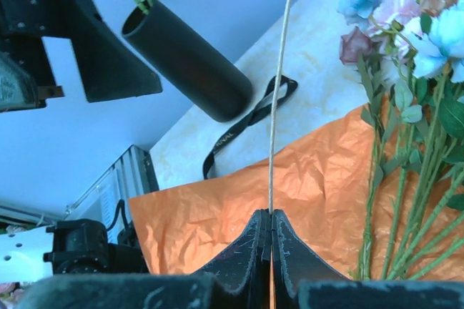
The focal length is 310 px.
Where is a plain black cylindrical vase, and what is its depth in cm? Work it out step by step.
Location: (190, 61)
Edge pixels: (170, 82), (206, 41)
Span in the image = sqrt((206 - 170)**2 + (82 - 41)**2) = 55 px
Actual span ~ 8.4 cm
Distance from the camera = focal length * actual span / span in the image = 310 * 8.4 / 55 = 47.3 cm
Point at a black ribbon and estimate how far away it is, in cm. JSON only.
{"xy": [251, 121], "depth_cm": 53.6}
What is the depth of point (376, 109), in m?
0.395
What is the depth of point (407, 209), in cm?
33.9
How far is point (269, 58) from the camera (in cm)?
58.0
